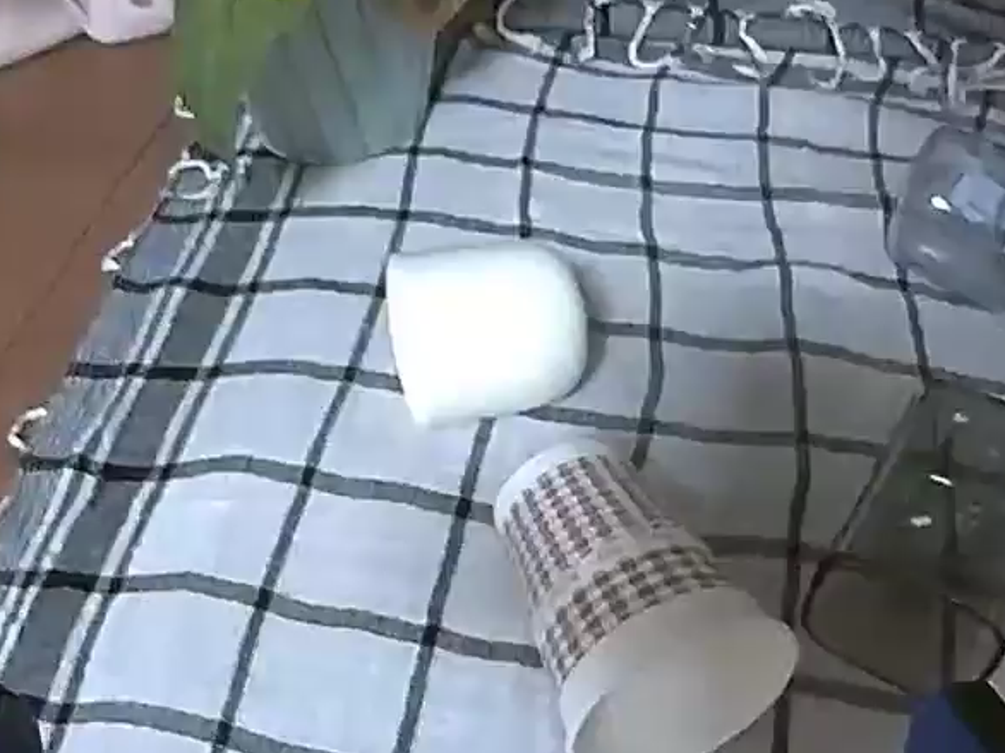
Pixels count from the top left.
Prompt: Would the white cup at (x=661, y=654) be in the half of this photo touching the neighbouring image if the neighbour went on the right?
A. yes
B. no
Response: A

Prompt: Should the operator aim the camera further right or left to push the white cup out of the frame sooner?
A. right
B. left
Response: B

